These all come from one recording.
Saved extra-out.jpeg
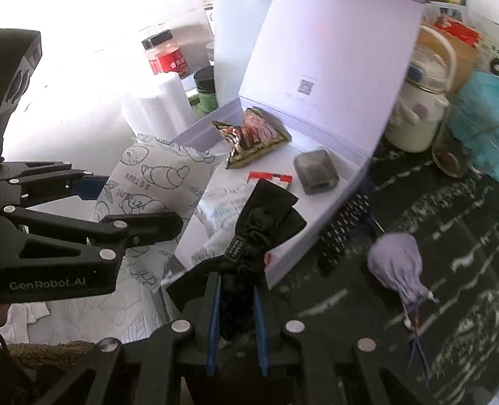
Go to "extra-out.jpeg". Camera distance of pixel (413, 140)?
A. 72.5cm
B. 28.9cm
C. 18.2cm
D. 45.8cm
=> B.
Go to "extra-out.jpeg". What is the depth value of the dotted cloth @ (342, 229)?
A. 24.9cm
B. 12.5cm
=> A.
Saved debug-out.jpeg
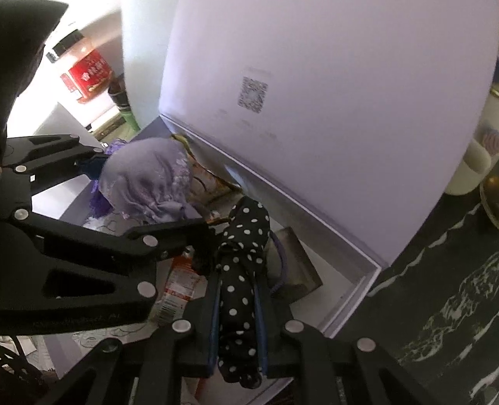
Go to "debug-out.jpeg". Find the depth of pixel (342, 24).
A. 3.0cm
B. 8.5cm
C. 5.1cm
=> B.
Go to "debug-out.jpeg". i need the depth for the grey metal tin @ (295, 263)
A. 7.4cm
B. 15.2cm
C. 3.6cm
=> B.
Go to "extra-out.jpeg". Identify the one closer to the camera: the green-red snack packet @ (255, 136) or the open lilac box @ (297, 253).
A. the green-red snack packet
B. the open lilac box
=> B.
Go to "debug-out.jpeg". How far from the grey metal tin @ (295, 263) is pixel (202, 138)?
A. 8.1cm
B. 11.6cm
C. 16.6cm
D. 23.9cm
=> B.
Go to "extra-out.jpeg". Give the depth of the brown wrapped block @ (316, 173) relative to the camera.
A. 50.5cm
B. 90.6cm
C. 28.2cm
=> C.
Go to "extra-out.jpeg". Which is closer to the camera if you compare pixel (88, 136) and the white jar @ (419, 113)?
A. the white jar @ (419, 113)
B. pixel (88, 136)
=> A.
